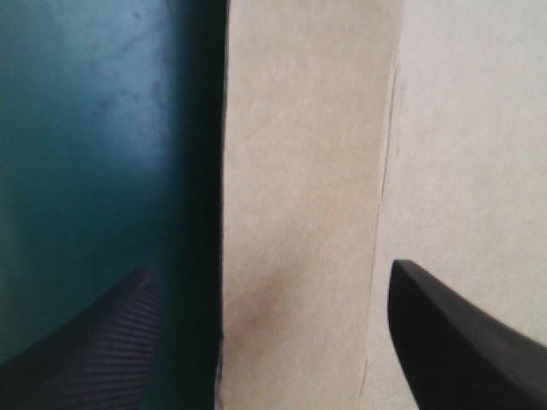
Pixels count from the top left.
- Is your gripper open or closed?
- Your gripper is open, with its two dark fingers apart.
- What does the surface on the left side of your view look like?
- It is a dark teal, slightly shiny surface.
- how far away is the spot at (85, 128) from the camera in this shot
Report lengths in cm. Answer in a sentence.
- Measured from the camera, the spot at (85, 128) is 14.7 centimetres away.
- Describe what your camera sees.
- Your two dark gripper fingers are in front of a close-up of brown cardboard with a crease running along it, next to a dark teal surface.
- Depth of point (470, 231) from the viewer? Report lengths in cm. Answer in a sentence.
- The scene depth at point (470, 231) is 22.8 centimetres.
- Given 30 centimetres, is point (210, 217) nearer the camera than that? True or false?
- True
